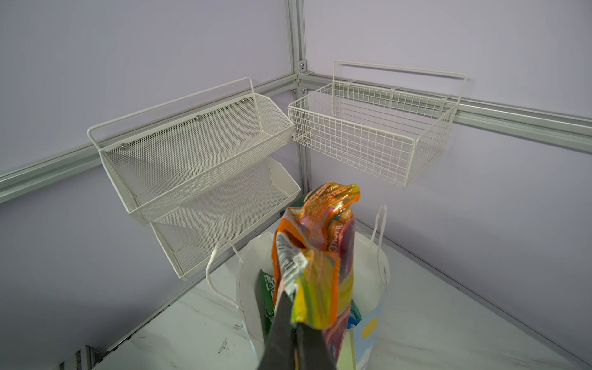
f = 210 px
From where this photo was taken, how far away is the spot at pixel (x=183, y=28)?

15.1 inches.

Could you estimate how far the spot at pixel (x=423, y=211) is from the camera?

20.8 inches.

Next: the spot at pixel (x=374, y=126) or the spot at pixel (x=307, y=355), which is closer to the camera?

The spot at pixel (x=307, y=355).

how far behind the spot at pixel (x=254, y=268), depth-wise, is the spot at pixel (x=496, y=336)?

2.8 inches.

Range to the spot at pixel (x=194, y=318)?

20.7 inches.

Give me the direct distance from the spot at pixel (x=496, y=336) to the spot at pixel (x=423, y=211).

10.3 inches.

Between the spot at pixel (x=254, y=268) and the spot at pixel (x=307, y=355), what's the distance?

13.2 inches.

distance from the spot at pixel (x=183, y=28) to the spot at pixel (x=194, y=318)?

23.6 inches.

